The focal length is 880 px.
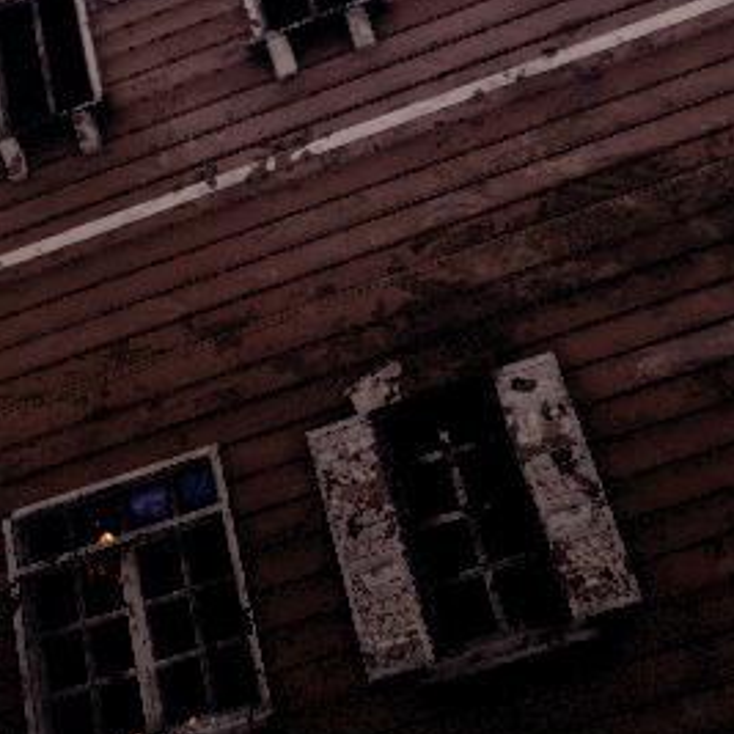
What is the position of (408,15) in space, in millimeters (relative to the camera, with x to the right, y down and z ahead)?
(273, -2341, 5648)

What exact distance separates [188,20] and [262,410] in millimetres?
2861

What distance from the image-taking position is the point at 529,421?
191 inches

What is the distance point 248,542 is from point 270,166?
235 centimetres

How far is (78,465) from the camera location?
217 inches

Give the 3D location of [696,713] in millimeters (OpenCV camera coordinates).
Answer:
(1625, 1688, 4450)

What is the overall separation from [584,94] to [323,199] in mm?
1743

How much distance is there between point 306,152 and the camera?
220 inches

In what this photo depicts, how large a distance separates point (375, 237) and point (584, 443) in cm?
175

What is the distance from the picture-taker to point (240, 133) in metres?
5.75

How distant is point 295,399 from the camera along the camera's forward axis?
17.3ft

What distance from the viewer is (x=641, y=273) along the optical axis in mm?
4954

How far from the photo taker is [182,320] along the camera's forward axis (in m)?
5.56

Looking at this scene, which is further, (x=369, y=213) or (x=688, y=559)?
(x=369, y=213)

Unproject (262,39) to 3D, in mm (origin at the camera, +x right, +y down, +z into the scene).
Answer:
(-694, -2176, 5685)

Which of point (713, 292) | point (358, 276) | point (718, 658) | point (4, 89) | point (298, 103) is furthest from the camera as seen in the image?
point (4, 89)

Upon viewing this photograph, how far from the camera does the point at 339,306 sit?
5.32 metres

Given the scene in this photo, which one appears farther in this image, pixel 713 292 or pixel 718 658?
pixel 713 292

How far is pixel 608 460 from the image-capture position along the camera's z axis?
4.78 metres

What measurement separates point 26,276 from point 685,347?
165 inches

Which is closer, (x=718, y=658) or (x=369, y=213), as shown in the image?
(x=718, y=658)

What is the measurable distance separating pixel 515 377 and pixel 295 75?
252 cm

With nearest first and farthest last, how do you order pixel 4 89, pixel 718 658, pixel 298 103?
pixel 718 658 → pixel 298 103 → pixel 4 89
